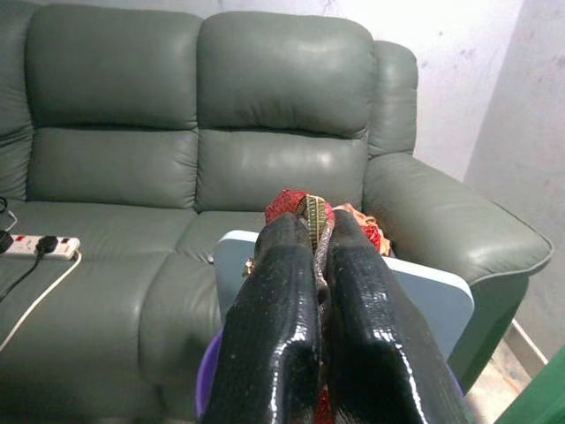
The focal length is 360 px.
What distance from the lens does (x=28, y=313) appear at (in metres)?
0.671

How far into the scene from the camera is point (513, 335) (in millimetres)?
1128

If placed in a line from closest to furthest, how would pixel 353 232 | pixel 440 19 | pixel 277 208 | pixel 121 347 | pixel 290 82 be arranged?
pixel 353 232 < pixel 277 208 < pixel 121 347 < pixel 290 82 < pixel 440 19

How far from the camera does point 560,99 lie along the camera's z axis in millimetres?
1019

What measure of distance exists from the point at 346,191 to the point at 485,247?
17.04 inches

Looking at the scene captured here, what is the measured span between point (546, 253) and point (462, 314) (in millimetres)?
350

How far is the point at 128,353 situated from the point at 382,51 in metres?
1.075

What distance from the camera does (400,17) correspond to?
1.216m

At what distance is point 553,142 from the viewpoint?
1034 millimetres

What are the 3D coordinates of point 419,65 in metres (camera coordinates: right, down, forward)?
(0.500, -0.510, 1.284)

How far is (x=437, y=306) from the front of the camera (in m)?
0.483

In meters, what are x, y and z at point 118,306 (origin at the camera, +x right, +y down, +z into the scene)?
(-0.315, 0.192, 0.691)

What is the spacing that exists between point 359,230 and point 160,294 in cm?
70.0

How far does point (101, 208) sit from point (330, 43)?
80.5 cm

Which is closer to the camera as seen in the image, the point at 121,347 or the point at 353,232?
the point at 353,232

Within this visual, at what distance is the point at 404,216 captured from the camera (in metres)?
0.871

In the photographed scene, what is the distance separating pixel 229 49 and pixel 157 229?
53.7 cm

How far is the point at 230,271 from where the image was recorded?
1.830ft

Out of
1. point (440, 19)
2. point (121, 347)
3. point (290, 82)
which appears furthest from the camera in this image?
point (440, 19)

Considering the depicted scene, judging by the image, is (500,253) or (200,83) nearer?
(500,253)

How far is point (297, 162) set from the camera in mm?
1047

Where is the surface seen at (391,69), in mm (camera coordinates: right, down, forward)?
(342, -427, 1105)

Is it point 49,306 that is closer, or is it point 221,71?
point 49,306
